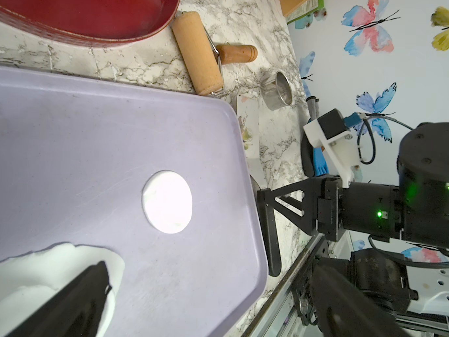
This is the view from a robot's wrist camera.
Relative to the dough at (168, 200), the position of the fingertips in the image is lower.
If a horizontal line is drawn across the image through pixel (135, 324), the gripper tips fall above it.
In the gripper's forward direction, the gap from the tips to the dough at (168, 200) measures 13.1 cm.
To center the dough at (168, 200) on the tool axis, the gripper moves 4.5 cm left and 6.6 cm down.
